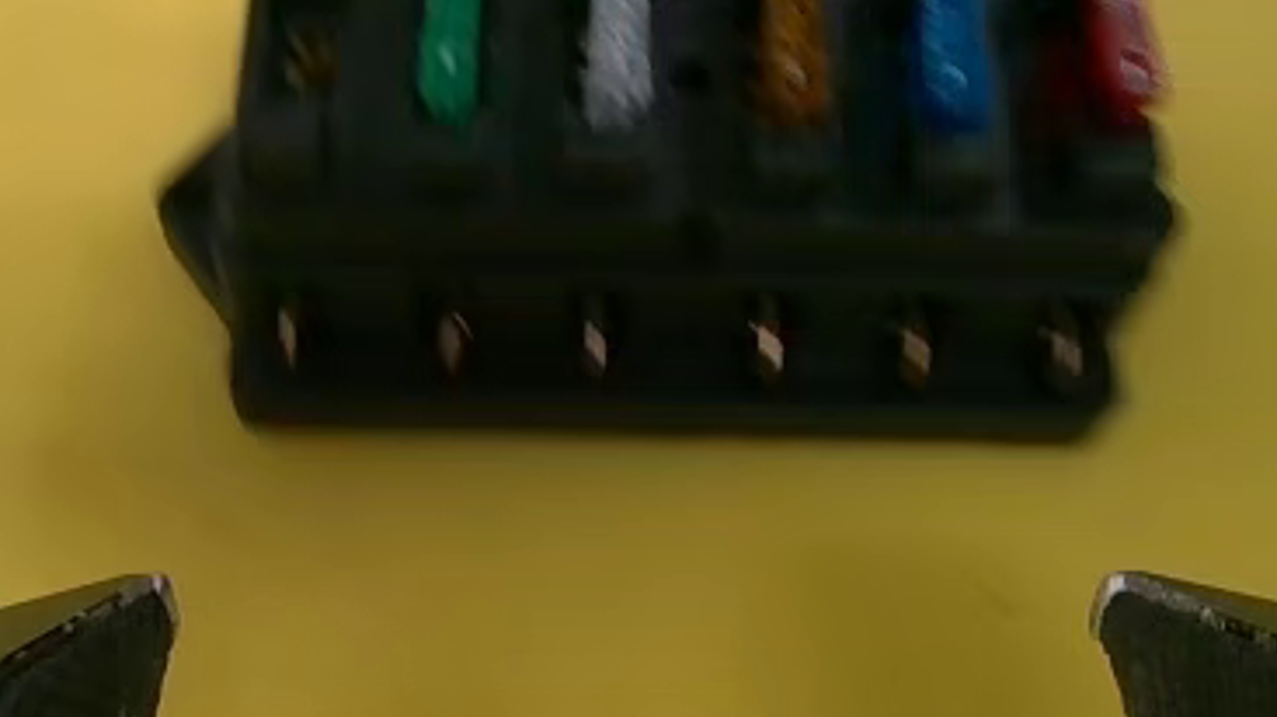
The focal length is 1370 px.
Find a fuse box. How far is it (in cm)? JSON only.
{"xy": [690, 203], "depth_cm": 12.7}
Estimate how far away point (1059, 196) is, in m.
0.127
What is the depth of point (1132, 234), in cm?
12.7
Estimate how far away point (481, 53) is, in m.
0.131
